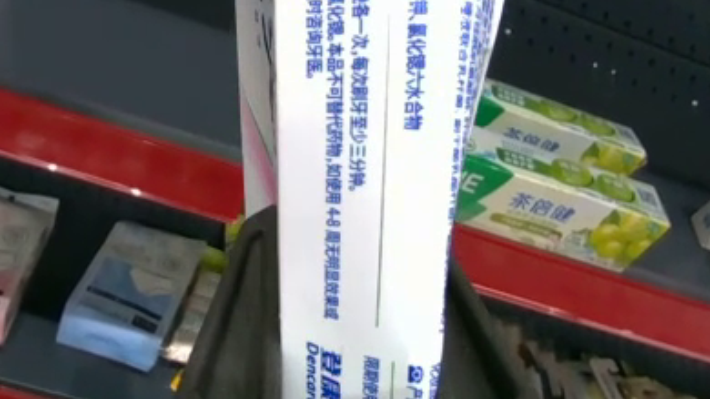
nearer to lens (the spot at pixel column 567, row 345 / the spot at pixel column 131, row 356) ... the spot at pixel column 131, row 356
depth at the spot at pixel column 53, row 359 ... 644mm
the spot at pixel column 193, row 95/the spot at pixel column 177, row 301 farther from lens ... the spot at pixel column 177, row 301
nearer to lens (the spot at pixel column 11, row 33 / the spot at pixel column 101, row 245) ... the spot at pixel column 11, row 33
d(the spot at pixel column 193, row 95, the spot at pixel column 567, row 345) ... 710mm
